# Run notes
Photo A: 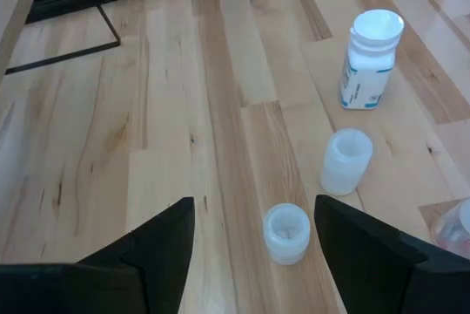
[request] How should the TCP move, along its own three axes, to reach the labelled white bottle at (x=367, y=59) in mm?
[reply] right: 109 mm, up: 54 mm and forward: 160 mm
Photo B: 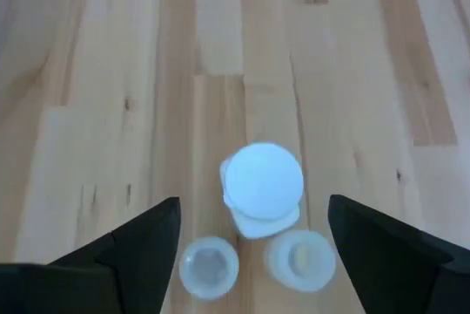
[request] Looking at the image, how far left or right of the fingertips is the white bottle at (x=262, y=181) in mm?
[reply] right: 6 mm
